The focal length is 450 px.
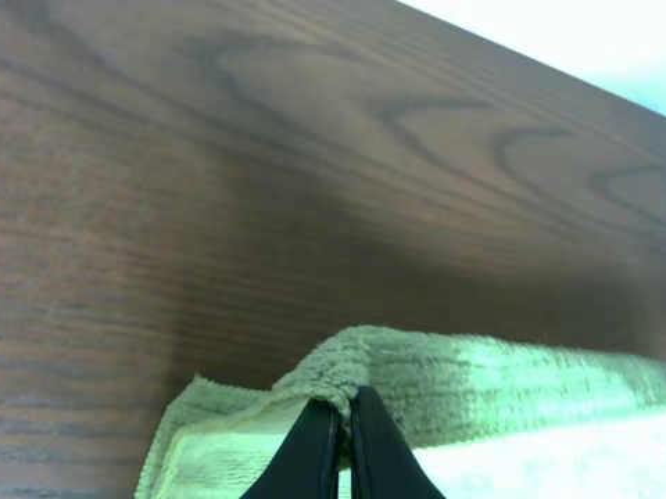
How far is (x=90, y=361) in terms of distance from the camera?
0.181 meters

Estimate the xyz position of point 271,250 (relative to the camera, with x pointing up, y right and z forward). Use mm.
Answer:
(0, -31, 227)

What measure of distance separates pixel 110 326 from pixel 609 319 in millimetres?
319

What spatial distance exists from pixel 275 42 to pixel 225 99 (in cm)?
5.5

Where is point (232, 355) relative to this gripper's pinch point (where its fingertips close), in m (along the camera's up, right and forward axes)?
(-0.014, -0.046, 0.109)

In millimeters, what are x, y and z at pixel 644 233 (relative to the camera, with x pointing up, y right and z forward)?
(13, 260, 368)

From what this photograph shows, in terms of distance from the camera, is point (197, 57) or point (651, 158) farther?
point (651, 158)

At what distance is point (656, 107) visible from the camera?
0.440 metres

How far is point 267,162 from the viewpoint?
0.241m

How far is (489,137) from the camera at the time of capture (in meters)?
0.322

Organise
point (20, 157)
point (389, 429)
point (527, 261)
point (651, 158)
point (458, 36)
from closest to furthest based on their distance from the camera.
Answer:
point (389, 429), point (20, 157), point (527, 261), point (458, 36), point (651, 158)

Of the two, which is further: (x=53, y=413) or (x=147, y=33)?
(x=147, y=33)

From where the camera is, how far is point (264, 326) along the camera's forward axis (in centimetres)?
21.4

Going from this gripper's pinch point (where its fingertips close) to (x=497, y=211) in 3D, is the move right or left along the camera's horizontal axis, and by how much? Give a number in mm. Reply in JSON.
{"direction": "right", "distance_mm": 110}

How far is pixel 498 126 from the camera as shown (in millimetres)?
331

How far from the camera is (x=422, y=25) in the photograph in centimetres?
33.0

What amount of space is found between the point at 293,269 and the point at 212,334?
51mm

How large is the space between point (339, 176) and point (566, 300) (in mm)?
181

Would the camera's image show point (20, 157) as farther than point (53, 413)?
Yes

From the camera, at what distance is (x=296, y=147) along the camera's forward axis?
25.1 cm

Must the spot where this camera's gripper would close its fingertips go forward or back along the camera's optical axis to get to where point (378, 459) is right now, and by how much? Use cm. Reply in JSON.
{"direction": "back", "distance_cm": 3.2}

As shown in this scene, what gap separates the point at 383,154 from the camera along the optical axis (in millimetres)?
276

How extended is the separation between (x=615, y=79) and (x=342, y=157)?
313 mm

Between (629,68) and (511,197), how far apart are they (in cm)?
20.9

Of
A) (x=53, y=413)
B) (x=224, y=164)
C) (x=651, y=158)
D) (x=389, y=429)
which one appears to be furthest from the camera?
(x=651, y=158)

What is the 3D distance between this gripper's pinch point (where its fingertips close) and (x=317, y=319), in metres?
0.131

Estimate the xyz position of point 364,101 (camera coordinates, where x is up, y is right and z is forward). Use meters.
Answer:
(0.093, 0.020, 0.282)
